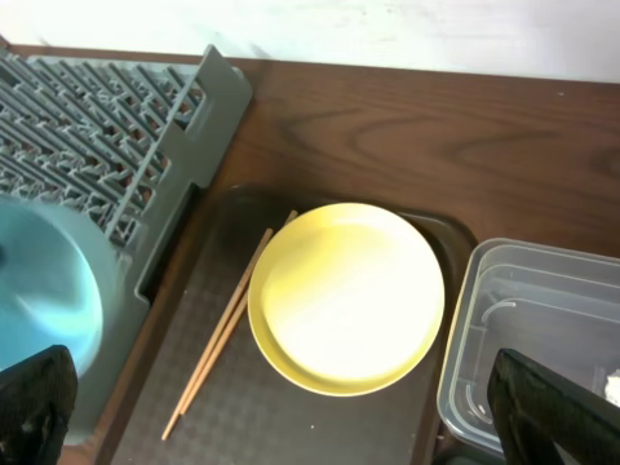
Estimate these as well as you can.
What is the distance between the camera and the spot at (419, 144)? I need it in cm. Just the number. Answer: 46.5
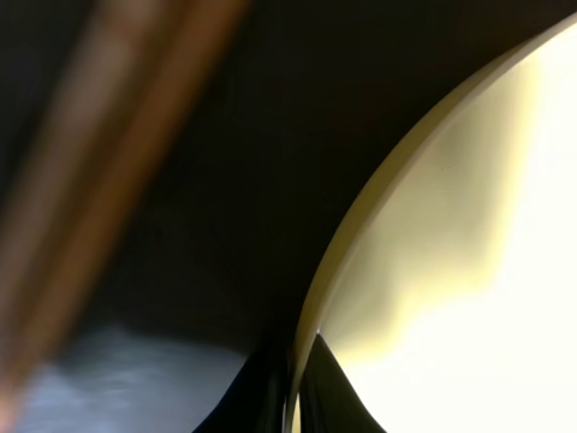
What is the distance between the camera and the spot at (109, 265)? I need it in cm. Just the number. Answer: 7.7
